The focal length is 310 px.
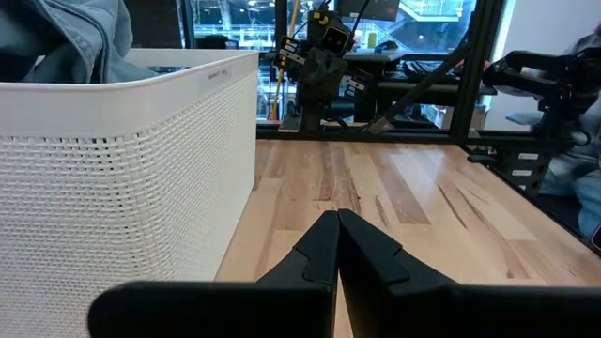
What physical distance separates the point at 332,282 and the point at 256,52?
1.438ft

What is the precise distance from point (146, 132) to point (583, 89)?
93.3 cm

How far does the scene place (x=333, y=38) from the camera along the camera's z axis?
61.3cm

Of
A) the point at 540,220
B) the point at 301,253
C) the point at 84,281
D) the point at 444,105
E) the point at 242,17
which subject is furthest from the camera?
the point at 242,17

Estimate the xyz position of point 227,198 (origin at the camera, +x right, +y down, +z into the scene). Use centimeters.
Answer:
(-8.9, 3.0, 36.0)

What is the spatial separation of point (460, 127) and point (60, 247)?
0.837 metres

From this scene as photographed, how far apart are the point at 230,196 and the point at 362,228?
30.4cm

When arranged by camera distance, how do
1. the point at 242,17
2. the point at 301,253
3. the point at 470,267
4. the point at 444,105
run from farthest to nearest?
the point at 242,17 > the point at 444,105 > the point at 470,267 > the point at 301,253

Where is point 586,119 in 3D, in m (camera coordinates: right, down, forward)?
(0.728, -0.137, 0.773)

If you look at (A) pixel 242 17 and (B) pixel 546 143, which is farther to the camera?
(A) pixel 242 17

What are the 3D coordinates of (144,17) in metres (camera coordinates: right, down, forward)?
(-1.558, -1.528, 2.950)

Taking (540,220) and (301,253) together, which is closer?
(301,253)

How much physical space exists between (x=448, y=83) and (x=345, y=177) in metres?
0.641

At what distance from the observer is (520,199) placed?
525 millimetres

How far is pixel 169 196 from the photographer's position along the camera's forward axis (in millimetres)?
206

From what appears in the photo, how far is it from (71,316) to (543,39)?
12.458 ft

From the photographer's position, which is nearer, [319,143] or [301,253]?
[301,253]

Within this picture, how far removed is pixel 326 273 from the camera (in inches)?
2.43

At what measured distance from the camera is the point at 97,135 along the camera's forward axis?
0.498ft

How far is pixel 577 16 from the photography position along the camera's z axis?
270.2cm

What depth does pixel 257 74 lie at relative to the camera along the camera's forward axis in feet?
1.557

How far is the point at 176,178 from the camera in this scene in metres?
0.213

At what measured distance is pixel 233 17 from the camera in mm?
3030
